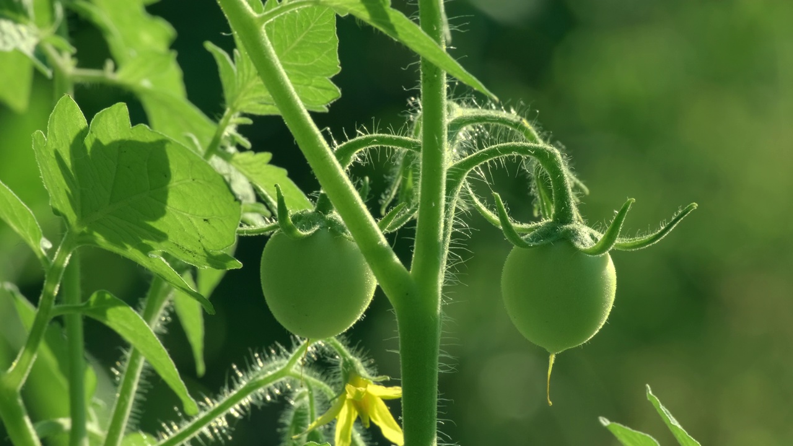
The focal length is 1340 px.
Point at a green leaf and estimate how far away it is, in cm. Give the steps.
Position in the image: (136, 192)
Edges: (36, 132), (240, 264)
Apparent span = sqrt((240 - 36)**2 + (264 - 132)**2) = 243 px
Actual span ~ 3.2 cm
Depth = focal length * actual span / apparent span = 1340 * 3.2 / 243 = 17.6 cm
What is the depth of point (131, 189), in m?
0.18
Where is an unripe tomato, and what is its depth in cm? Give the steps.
Position in the image: (557, 293)
Edges: (501, 282), (611, 304)
Apparent span = sqrt((611 - 501)**2 + (304 - 282)**2) = 112 px
Actual span ~ 1.6 cm
Depth = focal length * actual span / apparent span = 1340 * 1.6 / 112 = 19.1 cm
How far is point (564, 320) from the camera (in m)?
0.19
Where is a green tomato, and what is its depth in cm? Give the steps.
Position in the image: (316, 284)
Edges: (262, 258), (367, 306)
Apparent span = sqrt((367 - 262)**2 + (306 - 258)**2) = 115 px
Actual span ~ 1.6 cm
Depth = focal length * actual span / apparent span = 1340 * 1.6 / 115 = 18.6 cm
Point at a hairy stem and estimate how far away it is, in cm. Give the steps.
Position in the image: (235, 401)
Edges: (157, 445), (308, 347)
Apparent span = sqrt((308 - 157)**2 + (445 - 347)**2) = 180 px
Actual span ~ 2.9 cm
Depth = focal length * actual span / apparent span = 1340 * 2.9 / 180 = 21.6 cm
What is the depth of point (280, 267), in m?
0.19
